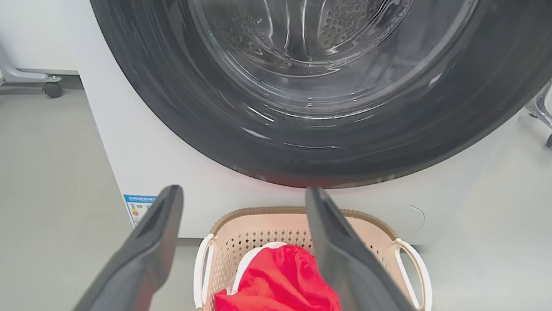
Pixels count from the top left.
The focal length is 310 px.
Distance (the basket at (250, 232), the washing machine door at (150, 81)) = 11.0 in.
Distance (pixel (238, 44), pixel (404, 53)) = 8.0 in.
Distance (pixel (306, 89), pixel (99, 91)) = 10.9 in.
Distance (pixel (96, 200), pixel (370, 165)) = 23.2 in.
